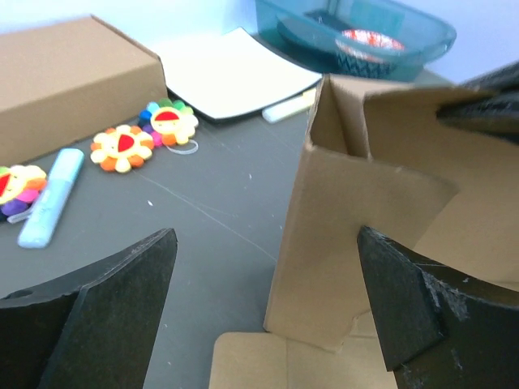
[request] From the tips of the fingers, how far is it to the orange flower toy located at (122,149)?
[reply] Close to 10.3 inches.
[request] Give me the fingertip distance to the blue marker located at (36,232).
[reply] 9.3 inches.
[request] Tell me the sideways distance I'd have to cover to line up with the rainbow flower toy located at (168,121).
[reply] Just about 4.7 inches to the left.
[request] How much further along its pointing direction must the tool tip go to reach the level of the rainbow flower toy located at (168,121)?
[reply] 9.3 inches or so.
